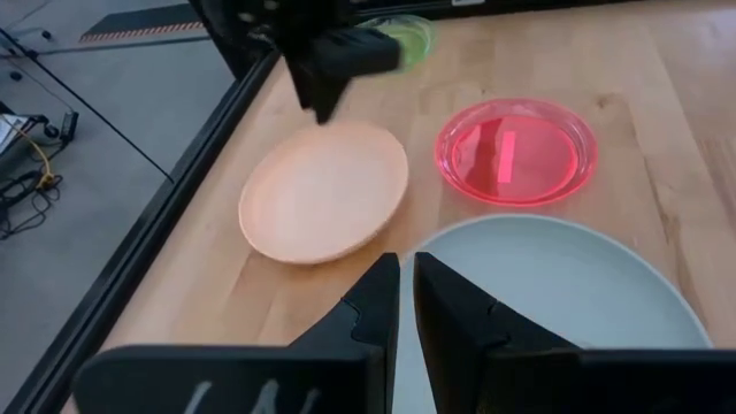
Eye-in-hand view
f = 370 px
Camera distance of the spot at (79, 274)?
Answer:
1595 millimeters
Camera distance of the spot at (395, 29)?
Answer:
591 millimeters
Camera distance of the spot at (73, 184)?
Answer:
2006 millimeters
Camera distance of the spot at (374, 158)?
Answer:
426 millimeters
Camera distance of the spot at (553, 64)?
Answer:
464 millimeters
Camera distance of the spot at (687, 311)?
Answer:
246 millimeters
